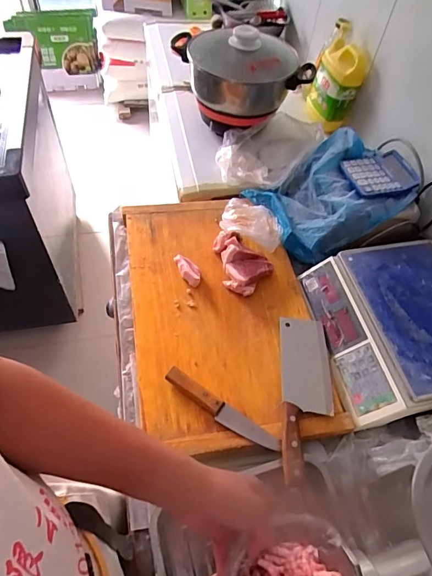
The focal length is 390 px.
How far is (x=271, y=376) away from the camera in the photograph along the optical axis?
2.390ft

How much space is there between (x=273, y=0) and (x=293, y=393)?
1.71 meters

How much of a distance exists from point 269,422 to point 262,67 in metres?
0.93

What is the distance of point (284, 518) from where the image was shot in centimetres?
47.2

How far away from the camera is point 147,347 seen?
744 mm

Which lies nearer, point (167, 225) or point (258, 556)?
point (258, 556)

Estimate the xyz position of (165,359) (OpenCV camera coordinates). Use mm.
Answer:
(-95, 134, 738)

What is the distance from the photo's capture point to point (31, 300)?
1.37 meters

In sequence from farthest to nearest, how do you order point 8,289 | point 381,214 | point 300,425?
point 8,289
point 381,214
point 300,425

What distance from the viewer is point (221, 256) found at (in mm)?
875

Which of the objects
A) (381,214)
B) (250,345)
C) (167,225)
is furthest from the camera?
(167,225)

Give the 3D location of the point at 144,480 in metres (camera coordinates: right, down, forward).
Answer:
(-0.077, 0.207, 0.420)

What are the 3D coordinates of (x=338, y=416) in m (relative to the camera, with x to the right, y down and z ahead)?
(0.218, 0.230, 0.696)

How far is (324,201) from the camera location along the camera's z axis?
92.1 cm

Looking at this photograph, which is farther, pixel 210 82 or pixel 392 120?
pixel 392 120

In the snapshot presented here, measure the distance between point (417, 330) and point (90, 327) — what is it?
1466 millimetres

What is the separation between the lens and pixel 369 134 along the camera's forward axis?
122.8cm

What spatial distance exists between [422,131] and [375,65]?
23.7 centimetres

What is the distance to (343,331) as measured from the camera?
2.564 ft

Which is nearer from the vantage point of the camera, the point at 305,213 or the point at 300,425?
the point at 300,425

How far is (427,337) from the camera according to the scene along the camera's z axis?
2.383 ft

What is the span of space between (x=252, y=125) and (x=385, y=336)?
2.362ft

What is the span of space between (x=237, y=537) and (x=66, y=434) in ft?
0.77
